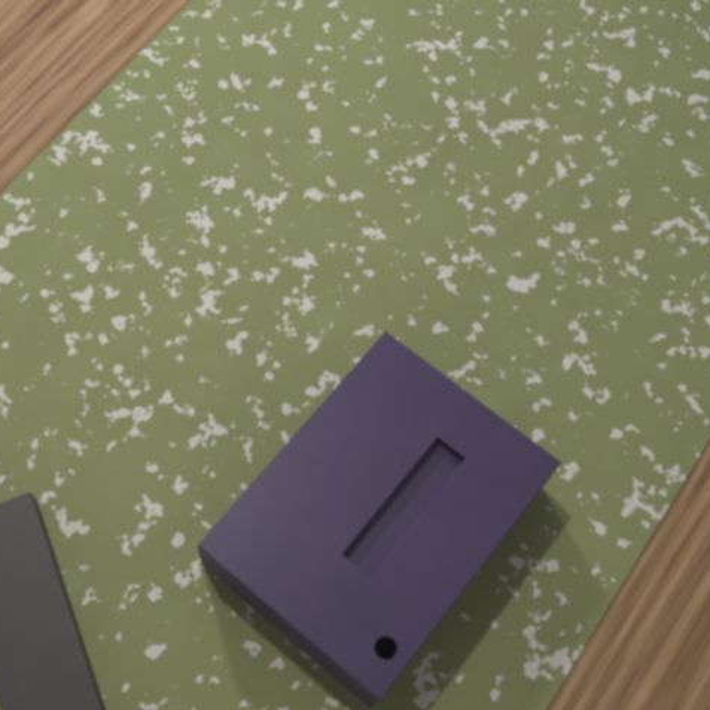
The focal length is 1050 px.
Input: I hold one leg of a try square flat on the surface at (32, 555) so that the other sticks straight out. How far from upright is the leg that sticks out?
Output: 0°.
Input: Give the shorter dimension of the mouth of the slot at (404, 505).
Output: 1.3 cm.
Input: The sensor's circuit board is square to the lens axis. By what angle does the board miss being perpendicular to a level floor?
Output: 67°.
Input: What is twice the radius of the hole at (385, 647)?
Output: 0.8 cm.
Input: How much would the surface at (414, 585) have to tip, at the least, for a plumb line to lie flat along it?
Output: 90°.
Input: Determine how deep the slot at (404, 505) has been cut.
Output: 0.5 cm.
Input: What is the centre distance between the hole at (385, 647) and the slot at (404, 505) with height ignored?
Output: 5.0 cm.
